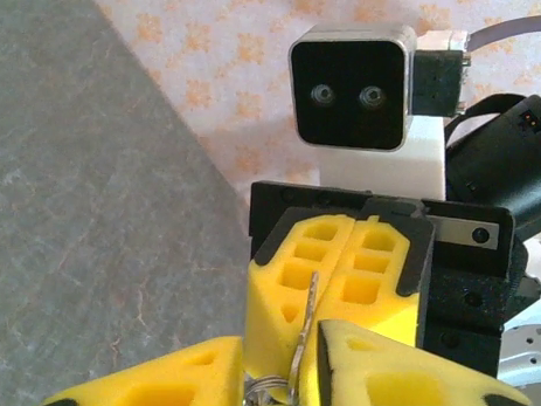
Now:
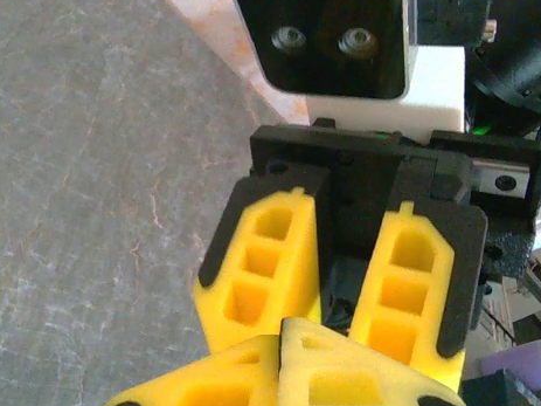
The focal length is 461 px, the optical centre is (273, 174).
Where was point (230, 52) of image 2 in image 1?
[229, 168]
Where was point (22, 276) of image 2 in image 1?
[1, 355]
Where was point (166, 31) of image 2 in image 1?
[175, 141]
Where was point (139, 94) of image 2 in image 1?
[142, 193]
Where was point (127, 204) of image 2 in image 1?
[115, 296]
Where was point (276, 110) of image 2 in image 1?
hidden
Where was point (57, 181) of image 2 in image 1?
[53, 264]
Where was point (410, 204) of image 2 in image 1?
moved
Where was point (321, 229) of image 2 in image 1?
moved
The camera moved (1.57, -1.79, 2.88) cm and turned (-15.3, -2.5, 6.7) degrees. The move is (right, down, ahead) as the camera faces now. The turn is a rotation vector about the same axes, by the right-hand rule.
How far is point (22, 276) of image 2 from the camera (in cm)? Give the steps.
Same point in image 1: (1, 355)
Lens distortion: small
Corrected for the turn = (1, 355) rotated by (15.3, 2.5, -6.7) degrees = (59, 247)
Disparity in x = 59 - 22 = 37 px
Pixels from centre = 59 - 273 = -214 px
Depth = (focal length * move right - pixels from centre * move ahead) / disparity = (461 * 1.57 - (-214) * 2.88) / 37 = (723.77 - (-616.32)) / 37 = 1340.09 / 37 = 36.2 cm
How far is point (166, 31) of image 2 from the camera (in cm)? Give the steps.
Same point in image 1: (175, 141)
Lens distortion: small
Corrected for the turn = (175, 141) rotated by (15.3, 2.5, -6.7) degrees = (181, 24)
Disparity in x = 181 - 166 = 15 px
Pixels from centre = 181 - 273 = -92 px
Depth = (focal length * move right - pixels from centre * move ahead) / disparity = (461 * 1.57 - (-92) * 2.88) / 15 = (723.77 - (-264.96)) / 15 = 988.73 / 15 = 65.9 cm
